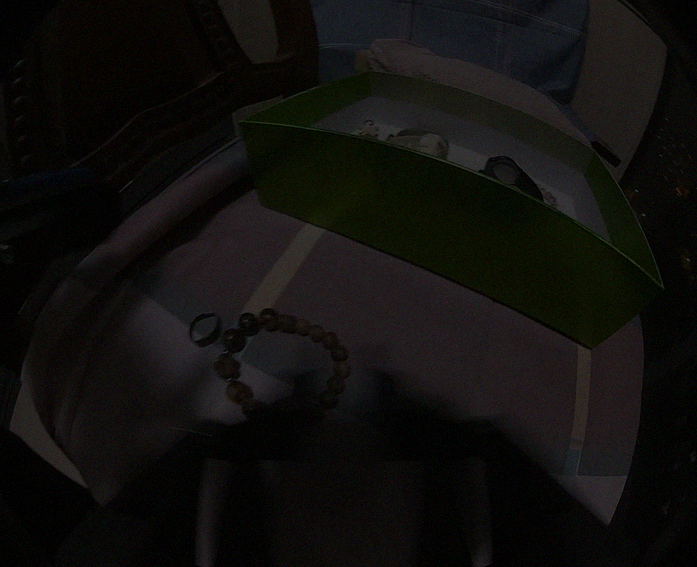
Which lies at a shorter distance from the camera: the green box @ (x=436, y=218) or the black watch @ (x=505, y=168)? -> green box
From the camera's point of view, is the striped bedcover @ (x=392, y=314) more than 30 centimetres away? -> no
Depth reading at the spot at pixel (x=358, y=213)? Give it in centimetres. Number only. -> 15.3
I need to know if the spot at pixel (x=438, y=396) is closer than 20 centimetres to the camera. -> yes
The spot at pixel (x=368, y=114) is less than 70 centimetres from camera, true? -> yes
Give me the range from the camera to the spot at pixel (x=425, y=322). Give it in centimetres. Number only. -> 13.9
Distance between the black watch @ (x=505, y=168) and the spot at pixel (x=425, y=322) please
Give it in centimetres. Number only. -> 17.3
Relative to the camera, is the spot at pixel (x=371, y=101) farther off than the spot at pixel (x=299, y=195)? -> yes
